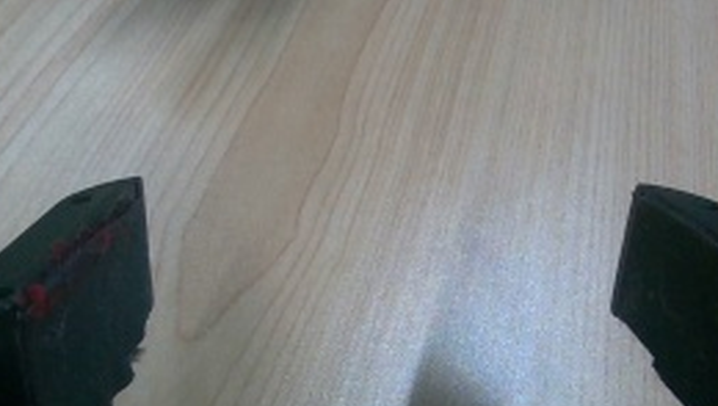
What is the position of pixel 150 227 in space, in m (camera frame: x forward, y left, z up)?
(0.128, 0.045, -0.005)

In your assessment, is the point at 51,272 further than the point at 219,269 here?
No

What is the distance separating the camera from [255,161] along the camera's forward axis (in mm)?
142

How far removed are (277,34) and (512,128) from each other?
6.9 cm

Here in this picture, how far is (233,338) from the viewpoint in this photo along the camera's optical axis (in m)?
0.12

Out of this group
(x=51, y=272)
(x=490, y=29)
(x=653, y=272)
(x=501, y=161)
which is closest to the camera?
(x=51, y=272)

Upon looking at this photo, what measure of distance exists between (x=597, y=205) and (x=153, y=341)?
0.11 m

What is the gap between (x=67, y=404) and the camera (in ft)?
0.22

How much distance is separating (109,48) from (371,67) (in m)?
0.07

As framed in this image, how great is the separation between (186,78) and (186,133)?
0.70 inches

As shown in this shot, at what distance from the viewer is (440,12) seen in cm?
18.4

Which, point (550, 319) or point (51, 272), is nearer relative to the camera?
point (51, 272)

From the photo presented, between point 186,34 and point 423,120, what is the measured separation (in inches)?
2.67

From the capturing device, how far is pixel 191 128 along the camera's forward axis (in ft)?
0.47

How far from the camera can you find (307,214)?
13.7cm

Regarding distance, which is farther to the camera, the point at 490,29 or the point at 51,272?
the point at 490,29

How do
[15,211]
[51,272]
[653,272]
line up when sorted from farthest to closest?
[15,211] → [653,272] → [51,272]

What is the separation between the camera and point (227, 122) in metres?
0.15

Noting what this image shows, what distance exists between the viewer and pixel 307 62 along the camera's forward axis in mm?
163

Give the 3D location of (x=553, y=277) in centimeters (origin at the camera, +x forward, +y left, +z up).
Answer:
(14.2, -4.5, -1.7)

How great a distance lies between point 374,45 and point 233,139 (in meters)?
0.05

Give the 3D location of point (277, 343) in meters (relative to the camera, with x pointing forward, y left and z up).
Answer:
(0.121, 0.017, -0.028)

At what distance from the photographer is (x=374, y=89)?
162mm
